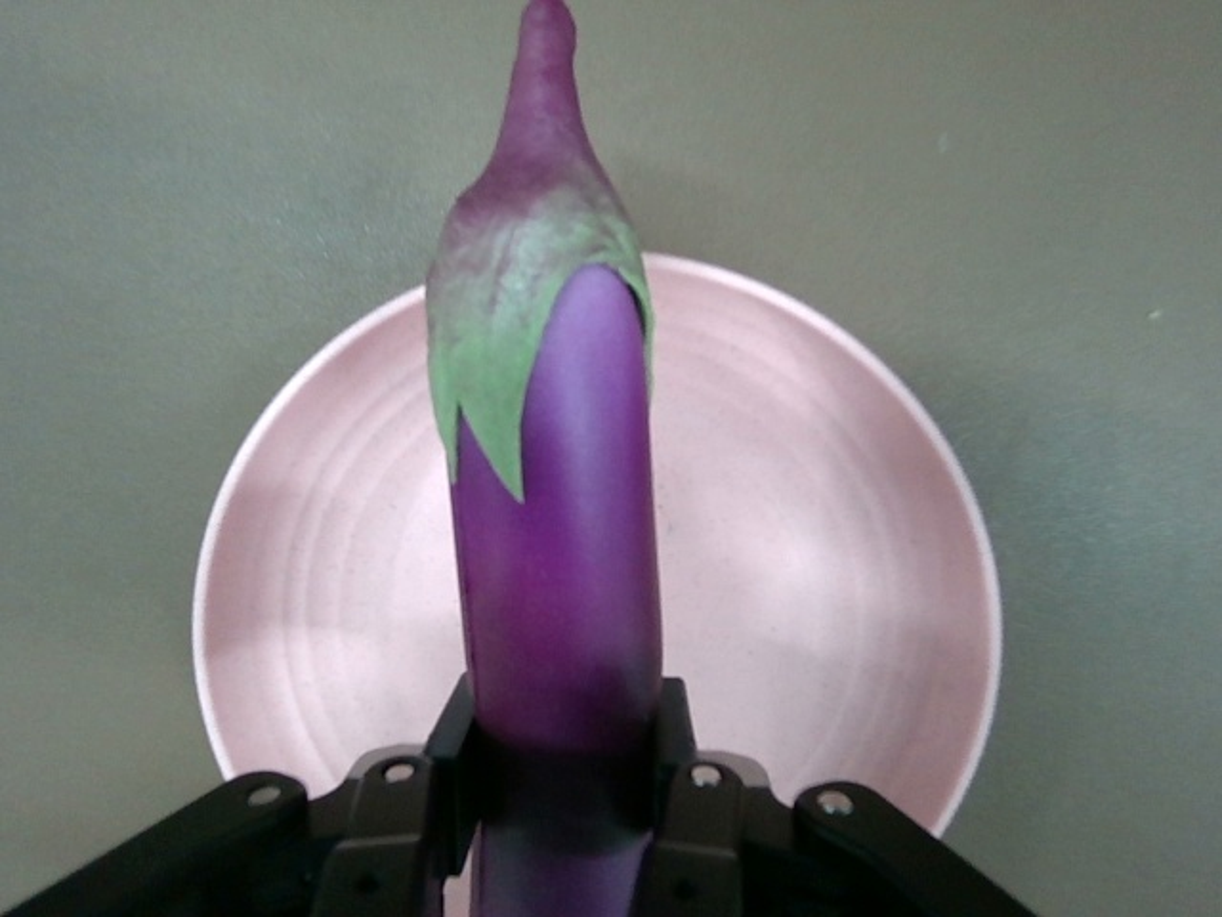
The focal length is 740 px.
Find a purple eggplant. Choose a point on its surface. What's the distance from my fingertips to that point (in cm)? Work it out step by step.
Where the fingertips would meet: at (570, 746), depth ≈ 16.4 cm
Purple eggplant: at (541, 319), depth ≈ 10.5 cm
Forward = object depth - fingertip depth = 10.5 - 16.4 = -5.9 cm
Right of the fingertips ≈ 0.0 cm
Down from the fingertips ≈ -8.3 cm
Distance = sqrt(forward^2 + right^2 + down^2) = sqrt((-5.9)^2 + 0.0^2 + (-8.3)^2) = 10.2 cm
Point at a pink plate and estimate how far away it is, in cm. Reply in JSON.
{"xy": [833, 610], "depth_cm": 19.8}
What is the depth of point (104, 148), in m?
0.188
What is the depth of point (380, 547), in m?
0.199
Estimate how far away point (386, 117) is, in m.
0.187
